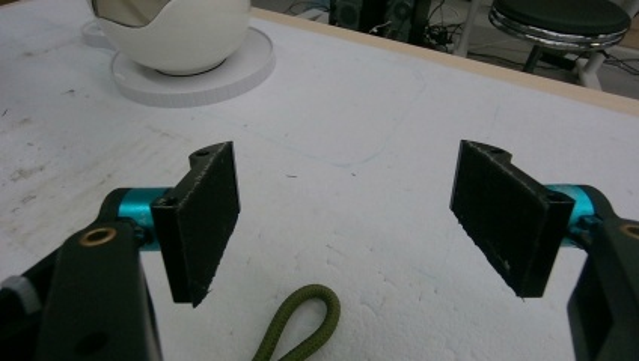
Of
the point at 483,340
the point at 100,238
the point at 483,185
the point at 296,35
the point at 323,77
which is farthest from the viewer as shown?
the point at 296,35

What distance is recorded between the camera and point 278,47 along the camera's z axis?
1.278 ft

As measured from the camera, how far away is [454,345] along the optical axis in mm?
160

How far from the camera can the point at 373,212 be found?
0.22 metres

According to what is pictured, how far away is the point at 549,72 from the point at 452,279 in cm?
188.0

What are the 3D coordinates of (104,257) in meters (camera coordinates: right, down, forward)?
(-0.040, 0.015, 0.061)

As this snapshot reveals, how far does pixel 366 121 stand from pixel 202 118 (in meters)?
0.14

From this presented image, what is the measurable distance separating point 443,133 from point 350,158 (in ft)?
0.29

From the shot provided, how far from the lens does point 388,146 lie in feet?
0.86

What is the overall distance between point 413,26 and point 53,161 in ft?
5.45

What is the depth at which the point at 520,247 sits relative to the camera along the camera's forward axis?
0.08 metres

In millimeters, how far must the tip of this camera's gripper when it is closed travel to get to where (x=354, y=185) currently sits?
122

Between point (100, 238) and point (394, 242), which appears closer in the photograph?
point (100, 238)

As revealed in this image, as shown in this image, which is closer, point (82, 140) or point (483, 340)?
point (483, 340)

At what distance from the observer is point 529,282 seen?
0.262 feet

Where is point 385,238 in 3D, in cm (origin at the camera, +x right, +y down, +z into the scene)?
(4.1, 3.6, 20.2)

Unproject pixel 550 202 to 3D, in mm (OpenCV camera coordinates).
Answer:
(52, 5, 74)

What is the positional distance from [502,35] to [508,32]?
132.6 centimetres

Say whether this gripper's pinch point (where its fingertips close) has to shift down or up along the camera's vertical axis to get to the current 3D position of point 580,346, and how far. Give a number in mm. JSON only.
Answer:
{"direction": "down", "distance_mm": 29}

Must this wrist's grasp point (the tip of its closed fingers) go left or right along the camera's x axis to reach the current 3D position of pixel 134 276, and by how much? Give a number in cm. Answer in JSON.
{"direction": "left", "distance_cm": 4.1}

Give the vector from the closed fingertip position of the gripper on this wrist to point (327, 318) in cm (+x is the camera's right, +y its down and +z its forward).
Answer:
(-0.4, 6.3, 5.1)

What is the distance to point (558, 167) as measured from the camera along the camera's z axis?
0.25 m

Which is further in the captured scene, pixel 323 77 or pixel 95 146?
pixel 323 77

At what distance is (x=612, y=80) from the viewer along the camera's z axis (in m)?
1.52

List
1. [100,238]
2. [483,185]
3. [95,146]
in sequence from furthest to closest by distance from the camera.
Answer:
[95,146]
[483,185]
[100,238]

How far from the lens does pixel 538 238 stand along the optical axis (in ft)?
0.25

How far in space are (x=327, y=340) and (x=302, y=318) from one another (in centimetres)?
1.7
